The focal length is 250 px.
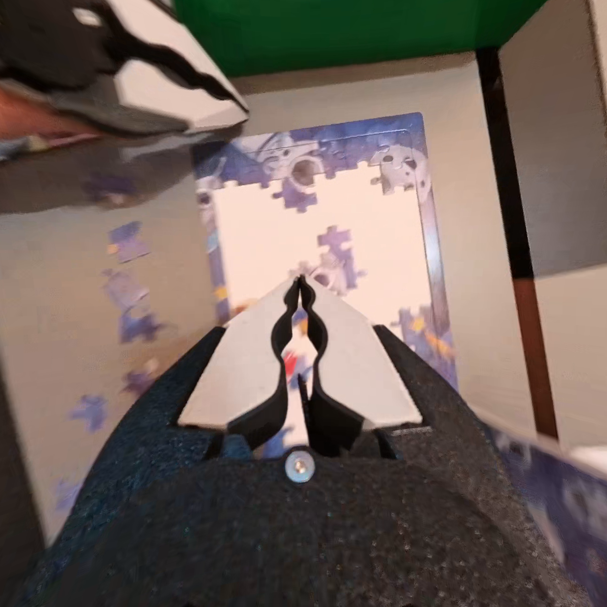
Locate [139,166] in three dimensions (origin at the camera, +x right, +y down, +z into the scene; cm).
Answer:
(-15.1, -12.7, 23.5)

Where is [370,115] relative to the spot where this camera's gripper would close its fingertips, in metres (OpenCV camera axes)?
(0.063, -0.162, 0.087)

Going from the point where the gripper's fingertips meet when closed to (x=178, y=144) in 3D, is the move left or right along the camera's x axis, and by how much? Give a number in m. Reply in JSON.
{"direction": "left", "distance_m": 0.115}

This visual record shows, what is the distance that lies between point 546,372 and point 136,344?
397mm

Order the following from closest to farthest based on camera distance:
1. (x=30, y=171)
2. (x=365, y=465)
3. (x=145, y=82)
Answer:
(x=365, y=465), (x=145, y=82), (x=30, y=171)

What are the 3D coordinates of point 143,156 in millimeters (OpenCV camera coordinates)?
(-148, -135, 235)

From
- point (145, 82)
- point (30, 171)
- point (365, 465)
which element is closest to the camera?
point (365, 465)

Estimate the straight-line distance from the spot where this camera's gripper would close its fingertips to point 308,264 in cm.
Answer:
9.2

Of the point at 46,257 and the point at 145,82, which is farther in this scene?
the point at 46,257

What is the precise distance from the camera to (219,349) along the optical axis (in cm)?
8.5

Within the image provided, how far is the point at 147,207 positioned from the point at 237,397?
0.783ft

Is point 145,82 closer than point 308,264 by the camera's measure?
Yes

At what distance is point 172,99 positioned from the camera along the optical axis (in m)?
0.162

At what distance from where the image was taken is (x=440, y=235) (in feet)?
0.797

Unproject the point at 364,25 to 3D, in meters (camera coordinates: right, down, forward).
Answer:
(0.049, -0.221, 0.203)

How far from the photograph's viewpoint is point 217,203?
23.8 cm

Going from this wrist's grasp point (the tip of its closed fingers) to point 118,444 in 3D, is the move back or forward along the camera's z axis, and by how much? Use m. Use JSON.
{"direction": "back", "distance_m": 0.093}

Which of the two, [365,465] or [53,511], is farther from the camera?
[53,511]

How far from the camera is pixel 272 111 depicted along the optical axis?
0.779 ft

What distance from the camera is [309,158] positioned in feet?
0.784

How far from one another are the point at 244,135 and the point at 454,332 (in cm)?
27.2

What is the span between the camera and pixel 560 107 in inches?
9.53

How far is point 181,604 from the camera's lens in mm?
36

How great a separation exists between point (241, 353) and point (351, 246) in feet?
0.609

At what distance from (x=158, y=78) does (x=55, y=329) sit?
0.229 meters

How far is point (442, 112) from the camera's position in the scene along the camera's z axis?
0.789ft
